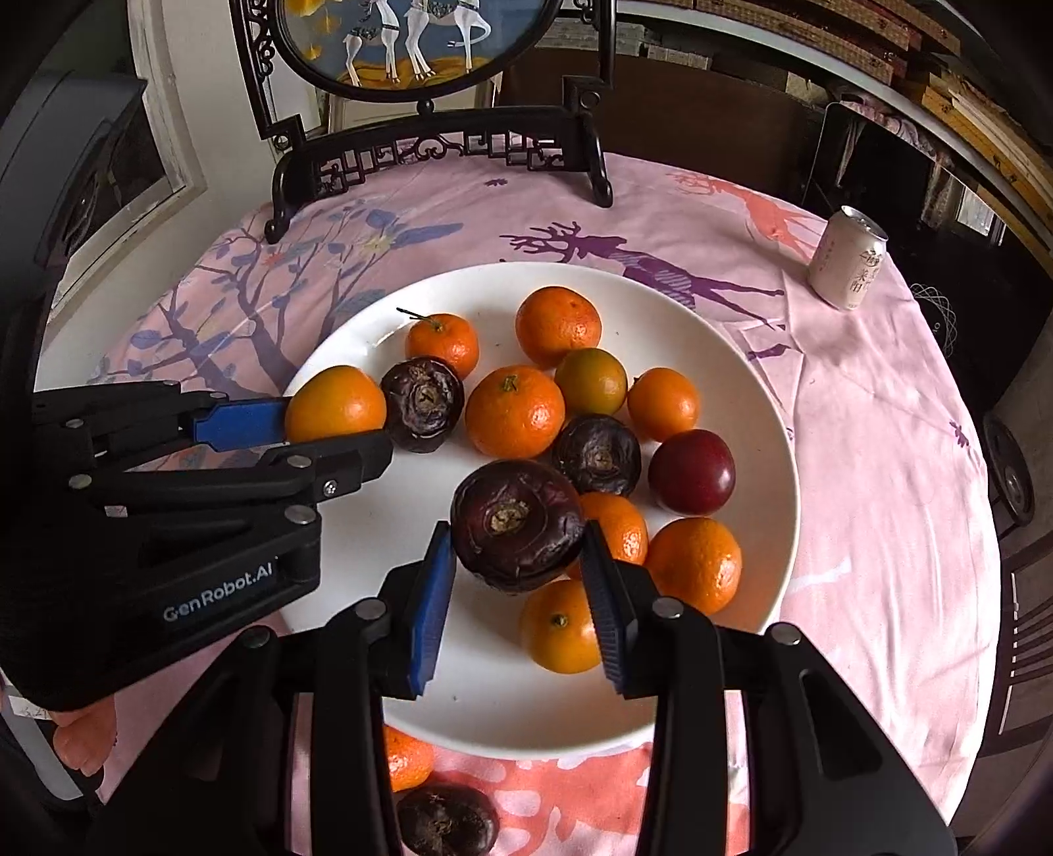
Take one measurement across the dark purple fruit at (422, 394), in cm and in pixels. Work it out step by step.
Actual size: about 4.5 cm
Opposite edges: (419, 357), (428, 452)
Size in pixels = sqrt((428 - 419)^2 + (452 - 357)^2) = 95 px
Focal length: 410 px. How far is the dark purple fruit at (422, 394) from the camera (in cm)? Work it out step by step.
Distance = focal length * actual size / size in pixels = 410 * 4.5 / 95 = 19.4 cm
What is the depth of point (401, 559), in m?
0.170
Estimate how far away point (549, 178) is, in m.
0.402
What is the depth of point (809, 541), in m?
0.168
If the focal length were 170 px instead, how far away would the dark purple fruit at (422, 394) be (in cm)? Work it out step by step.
Distance = focal length * actual size / size in pixels = 170 * 4.5 / 95 = 8.1 cm
